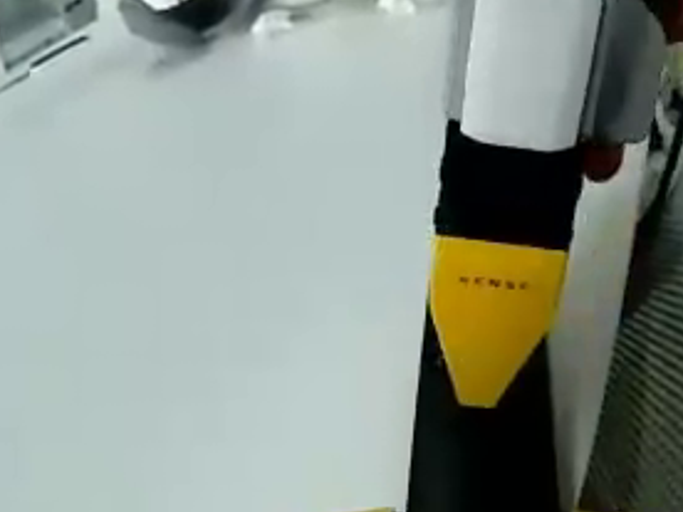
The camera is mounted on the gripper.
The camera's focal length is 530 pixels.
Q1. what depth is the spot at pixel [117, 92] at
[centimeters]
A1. Approximately 47.8 cm.

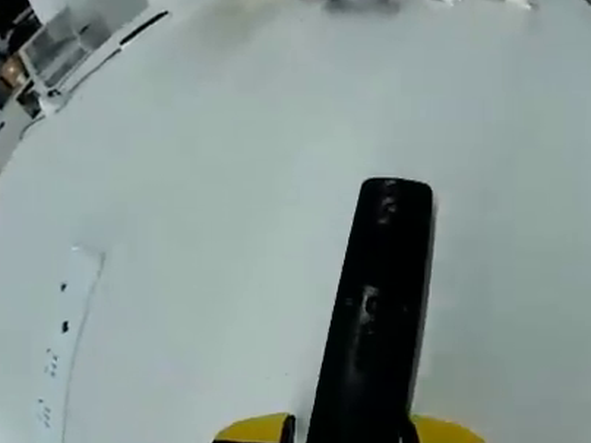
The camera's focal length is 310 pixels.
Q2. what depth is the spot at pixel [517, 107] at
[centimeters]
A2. Approximately 17.8 cm.

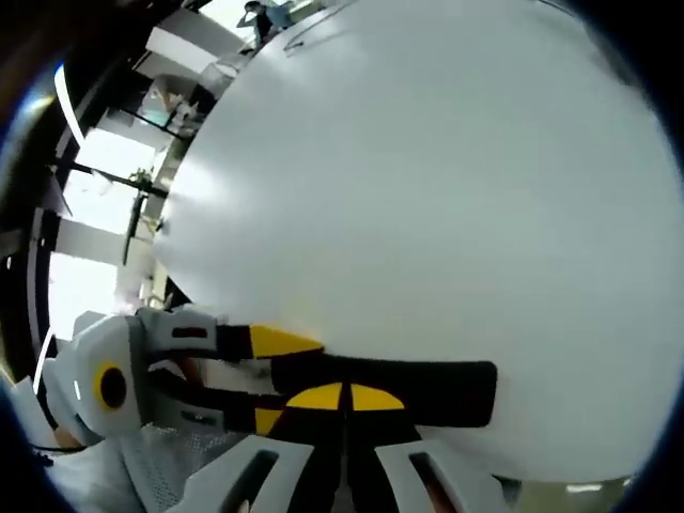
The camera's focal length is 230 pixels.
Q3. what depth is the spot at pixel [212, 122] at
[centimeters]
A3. Approximately 48.7 cm.

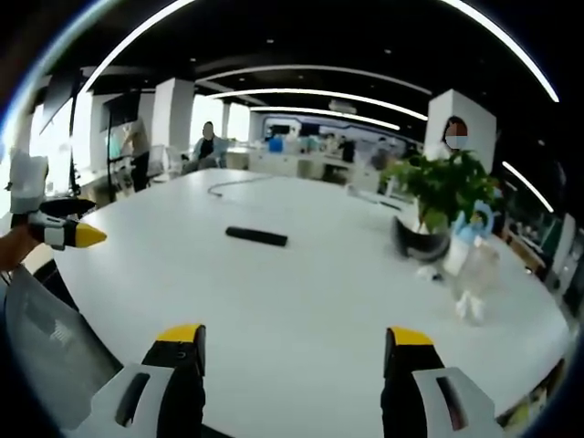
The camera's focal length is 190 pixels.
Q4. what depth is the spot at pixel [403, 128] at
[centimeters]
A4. Approximately 450.6 cm.

